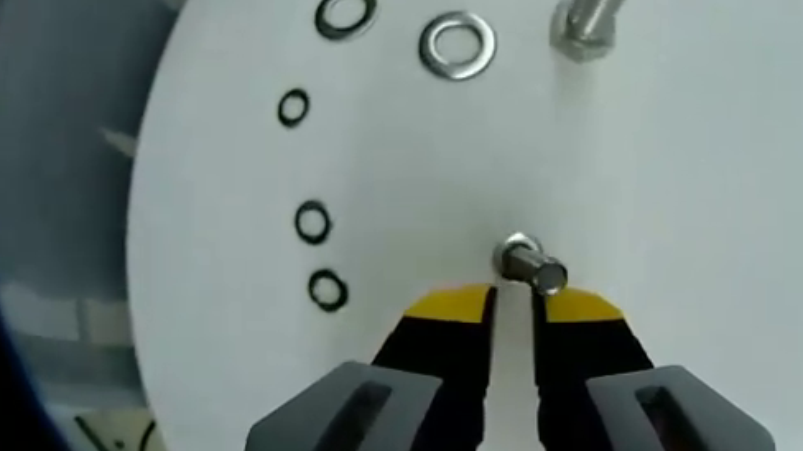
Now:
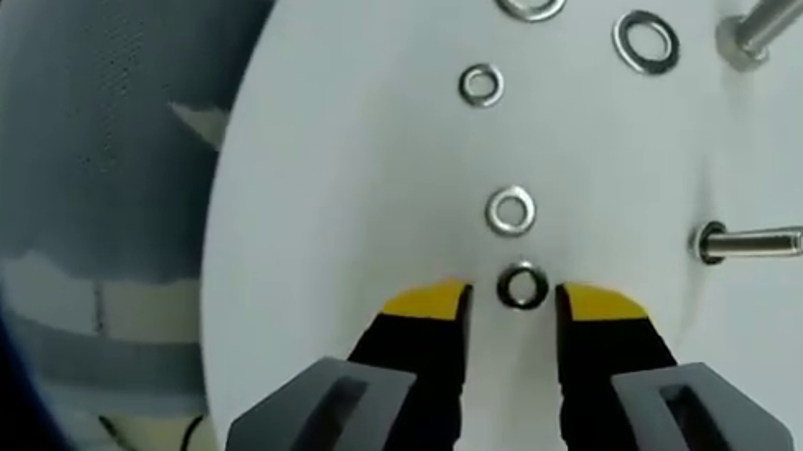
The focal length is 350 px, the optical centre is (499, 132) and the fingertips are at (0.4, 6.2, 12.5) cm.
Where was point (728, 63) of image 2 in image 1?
[563, 55]
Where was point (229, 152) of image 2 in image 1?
[141, 174]
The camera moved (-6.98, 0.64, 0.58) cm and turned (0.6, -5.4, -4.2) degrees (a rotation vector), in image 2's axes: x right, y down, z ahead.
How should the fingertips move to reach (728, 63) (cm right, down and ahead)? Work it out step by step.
Match in image 1: (563, 55)
Lens distortion: too large to triangulate
Depth by eye ~ 15.3 cm
Right of the camera ~ 12.0 cm
Down from the camera ~ -3.6 cm
Offset = (right, down, depth) - fingertips = (12.0, -3.6, 15.3) - (0.4, 6.2, 12.5) = (11.6, -9.8, 2.8) cm
If I closed now, would that point be between the fingertips? no
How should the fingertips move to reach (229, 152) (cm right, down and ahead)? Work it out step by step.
Match in image 1: (141, 174)
Lens distortion: too large to triangulate
Depth by eye ~ 13.6 cm
Right of the camera ~ -13.5 cm
Down from the camera ~ 1.0 cm
Offset = (right, down, depth) - fingertips = (-13.5, 1.0, 13.6) - (0.4, 6.2, 12.5) = (-13.9, -5.2, 1.1) cm
If I closed now, would that point be between the fingertips? no
